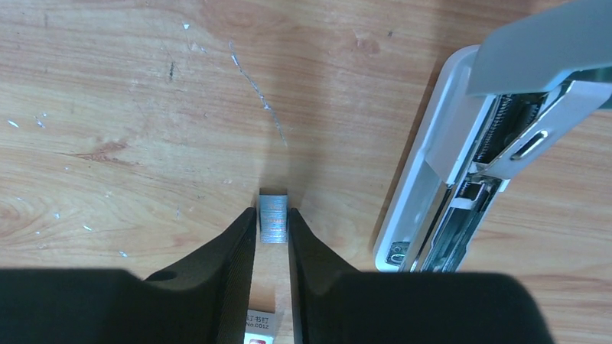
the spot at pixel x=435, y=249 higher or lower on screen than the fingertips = lower
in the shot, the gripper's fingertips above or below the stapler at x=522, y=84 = below
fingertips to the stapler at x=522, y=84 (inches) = 4.0
